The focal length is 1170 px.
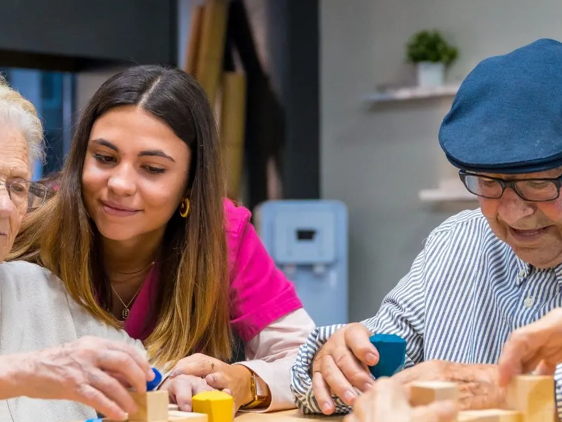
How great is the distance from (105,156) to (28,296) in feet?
1.58

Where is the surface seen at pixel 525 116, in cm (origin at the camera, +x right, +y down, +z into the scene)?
(42, -16, 200)

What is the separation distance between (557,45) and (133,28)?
318 cm

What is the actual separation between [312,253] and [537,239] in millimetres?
3255

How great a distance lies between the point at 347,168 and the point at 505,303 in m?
3.56

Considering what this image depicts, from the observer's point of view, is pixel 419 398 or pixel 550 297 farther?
pixel 550 297

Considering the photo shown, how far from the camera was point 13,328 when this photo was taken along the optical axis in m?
2.13

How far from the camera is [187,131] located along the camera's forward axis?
105 inches

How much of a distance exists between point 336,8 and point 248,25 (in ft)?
1.47

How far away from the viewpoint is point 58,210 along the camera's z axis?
2551 millimetres

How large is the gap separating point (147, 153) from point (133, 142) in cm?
4

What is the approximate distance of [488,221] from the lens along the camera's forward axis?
2.14 metres

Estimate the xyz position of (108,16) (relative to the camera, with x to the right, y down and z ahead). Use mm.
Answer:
(-728, -822, 5009)

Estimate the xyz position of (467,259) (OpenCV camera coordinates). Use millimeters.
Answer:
(368, 96, 2305)

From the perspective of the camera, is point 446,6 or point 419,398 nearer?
point 419,398

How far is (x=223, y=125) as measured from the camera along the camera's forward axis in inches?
224

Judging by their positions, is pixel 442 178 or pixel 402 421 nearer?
pixel 402 421

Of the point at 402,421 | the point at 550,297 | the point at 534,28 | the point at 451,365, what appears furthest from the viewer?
the point at 534,28

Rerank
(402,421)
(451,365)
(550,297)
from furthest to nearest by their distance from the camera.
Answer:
(550,297) → (451,365) → (402,421)

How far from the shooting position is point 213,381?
6.97 feet

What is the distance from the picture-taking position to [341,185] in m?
5.78

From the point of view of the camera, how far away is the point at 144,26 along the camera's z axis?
510 centimetres

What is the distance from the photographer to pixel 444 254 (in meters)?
2.35
